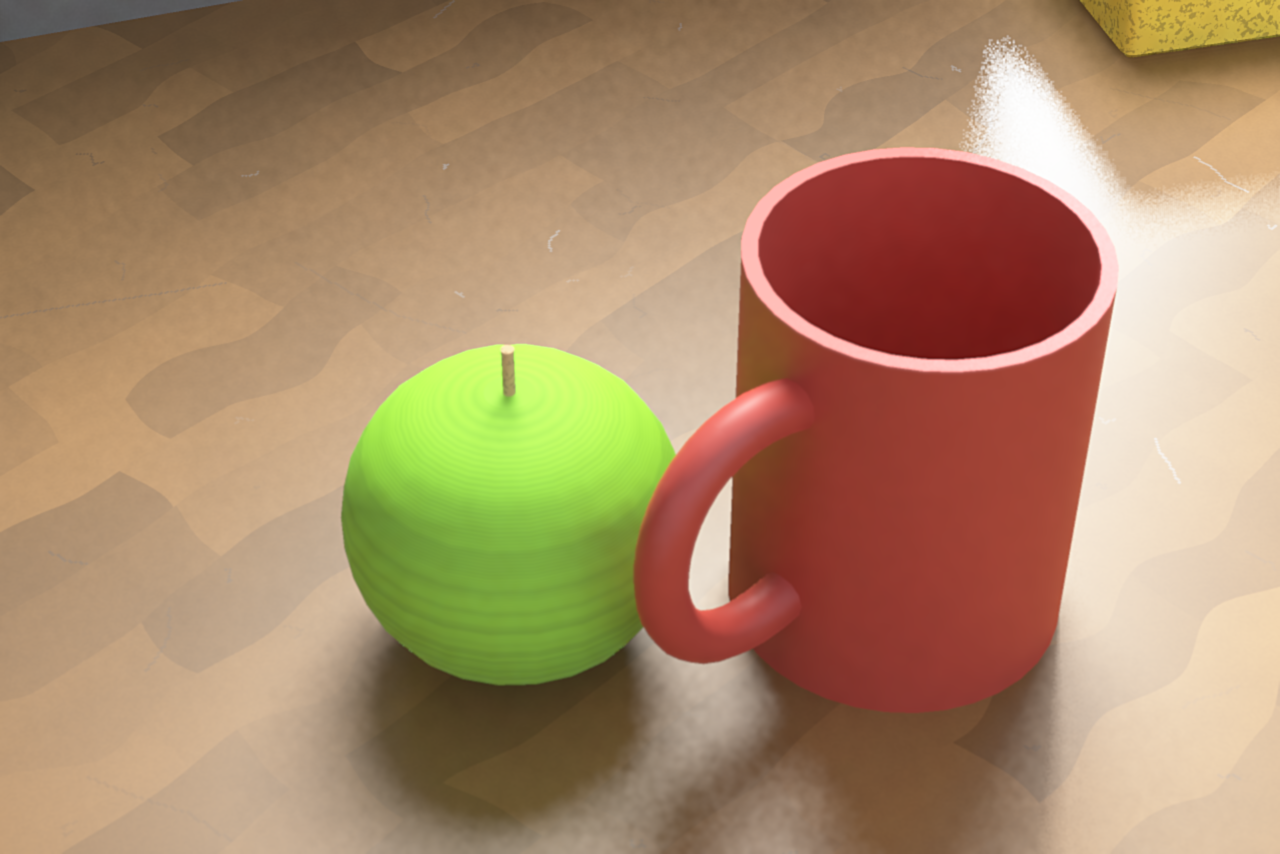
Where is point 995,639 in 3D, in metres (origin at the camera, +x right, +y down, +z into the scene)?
(0.068, 0.040, 0.429)

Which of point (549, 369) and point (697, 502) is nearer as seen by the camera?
point (697, 502)

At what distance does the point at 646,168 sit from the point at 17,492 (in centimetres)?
18.3

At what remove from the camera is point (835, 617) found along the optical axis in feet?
1.392

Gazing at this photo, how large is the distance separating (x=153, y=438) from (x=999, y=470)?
197mm

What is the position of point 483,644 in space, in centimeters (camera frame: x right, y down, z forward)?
(-2.9, 4.0, 41.1)

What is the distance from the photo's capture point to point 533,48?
0.621 metres

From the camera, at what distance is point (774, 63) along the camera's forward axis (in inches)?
24.24

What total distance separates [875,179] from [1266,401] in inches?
5.09

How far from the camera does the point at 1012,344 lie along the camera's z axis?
448 mm

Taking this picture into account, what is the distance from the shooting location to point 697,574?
46.5cm

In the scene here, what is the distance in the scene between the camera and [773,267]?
42.7cm

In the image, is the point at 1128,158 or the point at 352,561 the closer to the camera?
the point at 352,561

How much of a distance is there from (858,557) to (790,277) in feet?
0.192

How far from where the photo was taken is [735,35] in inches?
24.67

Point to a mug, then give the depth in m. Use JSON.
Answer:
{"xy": [886, 457], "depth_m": 0.395}

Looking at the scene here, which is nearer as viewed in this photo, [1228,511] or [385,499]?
[385,499]

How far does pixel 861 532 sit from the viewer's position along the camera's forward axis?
40.8 cm
